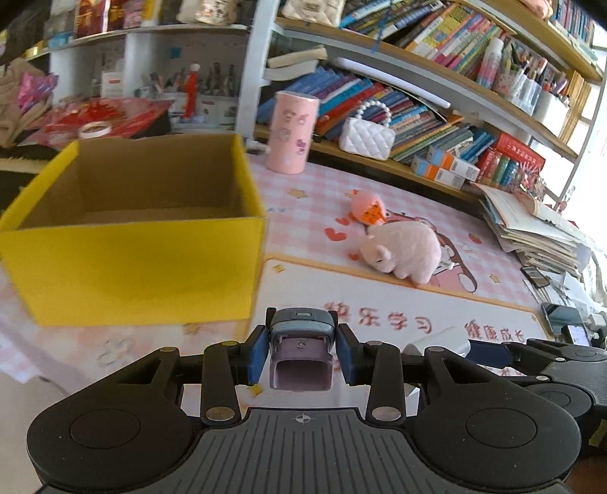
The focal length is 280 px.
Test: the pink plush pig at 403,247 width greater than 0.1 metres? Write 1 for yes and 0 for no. 0
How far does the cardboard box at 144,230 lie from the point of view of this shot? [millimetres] 173 millimetres or so.
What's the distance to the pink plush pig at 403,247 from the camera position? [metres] That's 0.342 metres.
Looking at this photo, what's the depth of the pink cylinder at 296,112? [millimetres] About 480 millimetres.
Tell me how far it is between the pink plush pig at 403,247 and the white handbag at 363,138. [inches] Close to 15.4 inches.
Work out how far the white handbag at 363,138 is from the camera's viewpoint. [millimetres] It's 619 millimetres away.
